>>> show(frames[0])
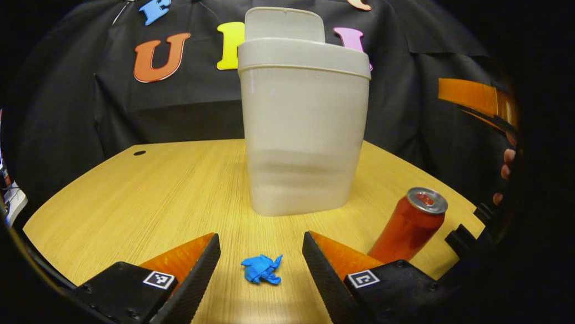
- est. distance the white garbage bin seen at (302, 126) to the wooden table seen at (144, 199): 12.2 inches
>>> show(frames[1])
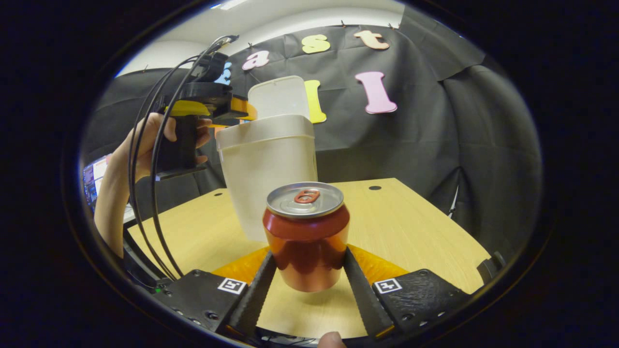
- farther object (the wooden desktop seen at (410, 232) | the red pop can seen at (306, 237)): the wooden desktop
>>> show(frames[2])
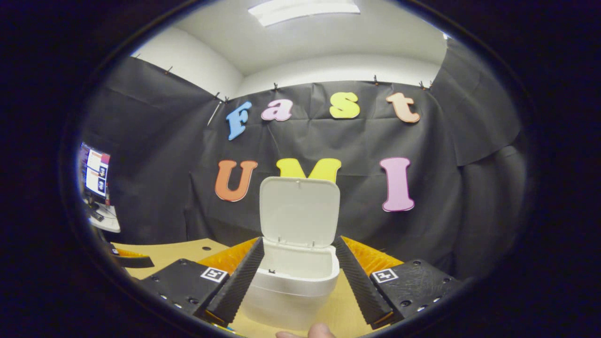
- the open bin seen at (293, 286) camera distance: 6.8 inches
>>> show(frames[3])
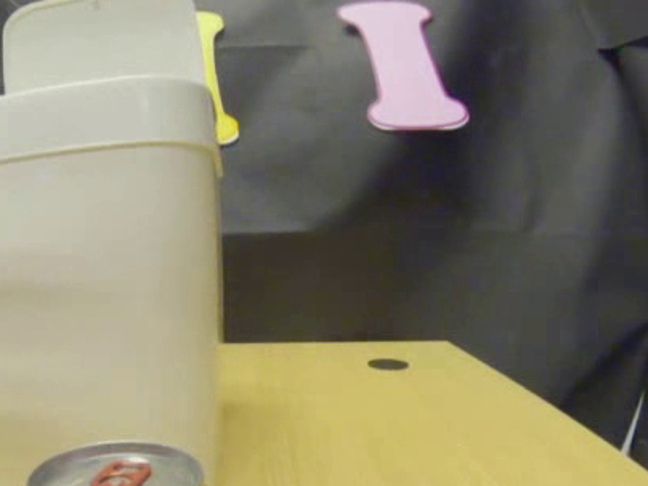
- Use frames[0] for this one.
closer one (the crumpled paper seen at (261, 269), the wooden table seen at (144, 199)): the crumpled paper
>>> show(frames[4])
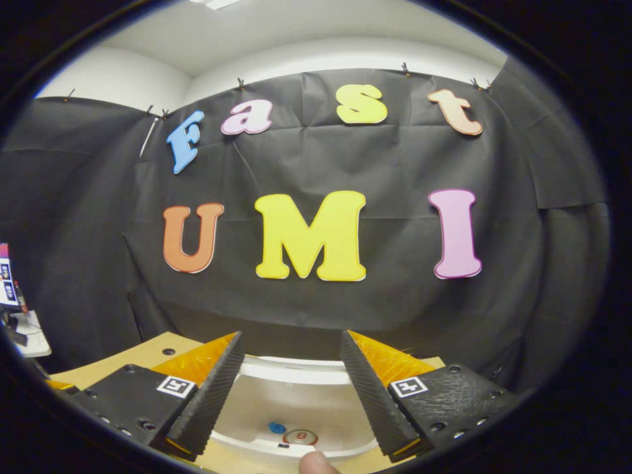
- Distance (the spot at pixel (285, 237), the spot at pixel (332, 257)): 6.5 inches
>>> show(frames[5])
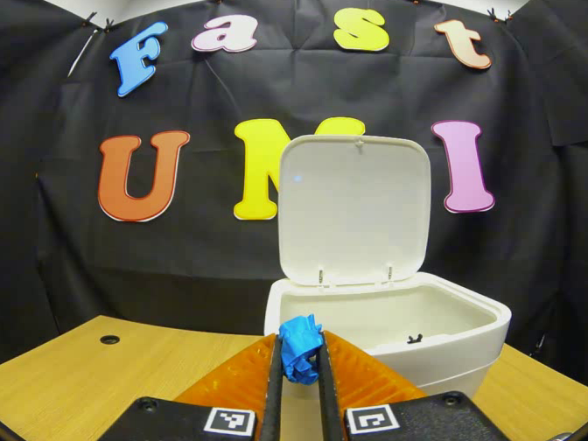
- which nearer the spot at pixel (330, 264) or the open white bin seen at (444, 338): the open white bin seen at (444, 338)
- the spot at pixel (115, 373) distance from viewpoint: 14.3 inches
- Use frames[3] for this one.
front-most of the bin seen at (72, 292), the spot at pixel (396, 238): the bin seen at (72, 292)
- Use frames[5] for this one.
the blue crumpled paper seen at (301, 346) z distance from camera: 5.1 inches
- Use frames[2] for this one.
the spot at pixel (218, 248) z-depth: 28.0 inches
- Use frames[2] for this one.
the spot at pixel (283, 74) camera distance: 65.3 inches
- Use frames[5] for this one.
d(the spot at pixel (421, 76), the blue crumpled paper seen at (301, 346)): 32.8 inches
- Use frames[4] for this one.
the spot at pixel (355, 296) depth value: 23.8 inches
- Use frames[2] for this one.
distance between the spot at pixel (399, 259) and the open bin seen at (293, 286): 26.6 inches
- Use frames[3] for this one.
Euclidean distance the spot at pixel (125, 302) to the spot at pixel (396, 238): 23.4 inches
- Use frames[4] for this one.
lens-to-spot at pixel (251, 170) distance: 27.4 inches
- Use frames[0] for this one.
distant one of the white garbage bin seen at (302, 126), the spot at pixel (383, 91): the spot at pixel (383, 91)
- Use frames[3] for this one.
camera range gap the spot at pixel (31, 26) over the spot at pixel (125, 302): 5.9 inches
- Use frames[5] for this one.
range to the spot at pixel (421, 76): 25.4 inches
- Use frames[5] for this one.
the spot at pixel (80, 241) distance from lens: 24.9 inches
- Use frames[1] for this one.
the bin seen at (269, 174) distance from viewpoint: 11.1 inches
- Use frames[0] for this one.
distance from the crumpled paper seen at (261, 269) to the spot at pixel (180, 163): 15.4 inches
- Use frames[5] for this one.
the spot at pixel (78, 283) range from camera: 25.1 inches
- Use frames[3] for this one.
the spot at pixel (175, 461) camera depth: 5.5 inches
